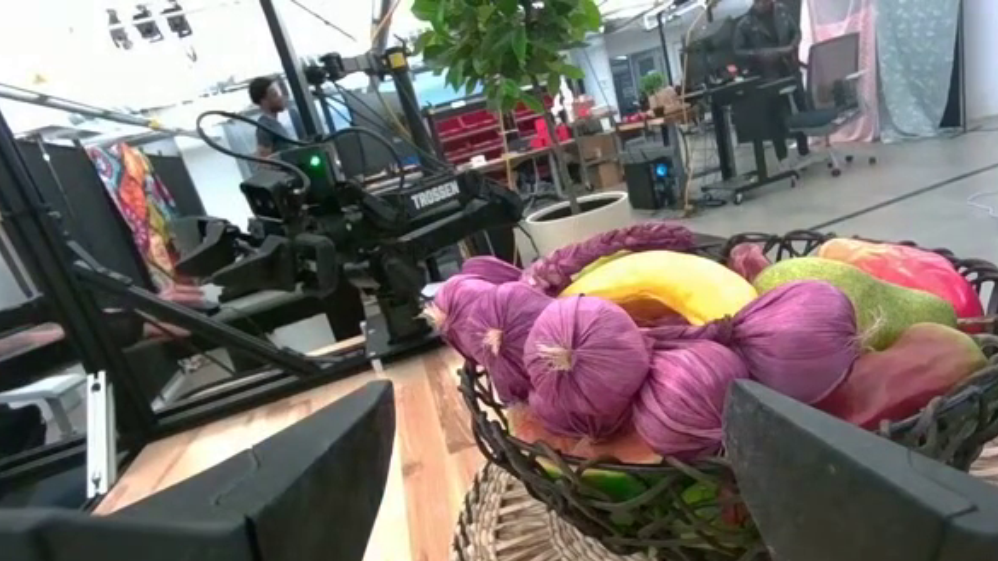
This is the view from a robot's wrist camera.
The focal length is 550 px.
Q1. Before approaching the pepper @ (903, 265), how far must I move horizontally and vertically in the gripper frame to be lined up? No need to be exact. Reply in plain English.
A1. It's 210 mm right and 28 mm down.

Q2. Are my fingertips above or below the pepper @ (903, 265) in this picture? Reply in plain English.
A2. The fingertips appear below the pepper @ (903, 265) in the picture.

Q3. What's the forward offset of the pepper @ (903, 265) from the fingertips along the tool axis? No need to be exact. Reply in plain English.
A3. Close to 200 mm.

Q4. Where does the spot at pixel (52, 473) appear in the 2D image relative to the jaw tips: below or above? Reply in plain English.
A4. The spot at pixel (52, 473) appears below the jaw tips in the 2D image.

